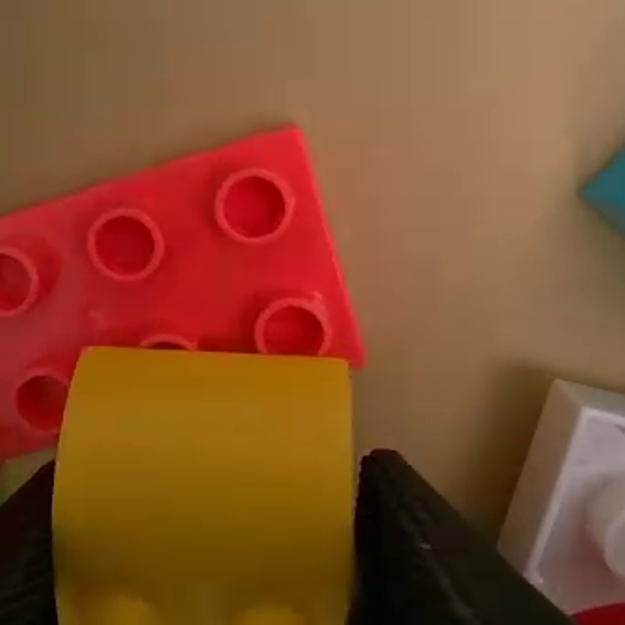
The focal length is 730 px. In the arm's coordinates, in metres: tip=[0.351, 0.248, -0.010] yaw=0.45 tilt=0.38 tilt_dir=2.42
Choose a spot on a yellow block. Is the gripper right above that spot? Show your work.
Yellow block: at (205, 478)
Going straight down, the gripper lands at: (222, 497)
Gap right in the image ≈ 0.001 m
Gap up in the image ≈ 0.011 m
Image right, in the arm's axes = (cos(yaw), sin(yaw)) = (cos(0.45), sin(0.45)) = (0.900, 0.435)
Image up, in the arm's axes = (-sin(yaw), cos(yaw)) = (-0.435, 0.900)
Move = gap right × image right + gap up × image up = 0.001 × (0.900, 0.435) + 0.011 × (-0.435, 0.900) = (-0.004, 0.010) m
New position = tip + move = (0.351, 0.248) + (-0.004, 0.010) = (0.347, 0.258) m
Length of the move = √((-0.004)² + 0.010²) = 0.011 m
Lined up (within 0.02 m)? 0.011 < 0.02, so yes
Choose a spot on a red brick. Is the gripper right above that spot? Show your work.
Red brick: at (123, 242)
Going straight down, the gripper lands at: (222, 497)
Gap right in the image ≈ -0.013 m
Gap up in the image ≈ 0.034 m
Image right, in the arm's axes = (cos(yaw), sin(yaw)) = (cos(0.45), sin(0.45)) = (0.900, 0.435)
Image up, in the arm's axes = (-sin(yaw), cos(yaw)) = (-0.435, 0.900)
Move = gap right × image right + gap up × image up = -0.013 × (0.900, 0.435) + 0.034 × (-0.435, 0.900) = (-0.026, 0.025) m
New position = tip + move = (0.351, 0.248) + (-0.026, 0.025) = (0.325, 0.273) m
Length of the move = √((-0.026)² + 0.025²) = 0.036 m
Lined up (within 0.02 m)? 0.036 ≥ 0.02, so no
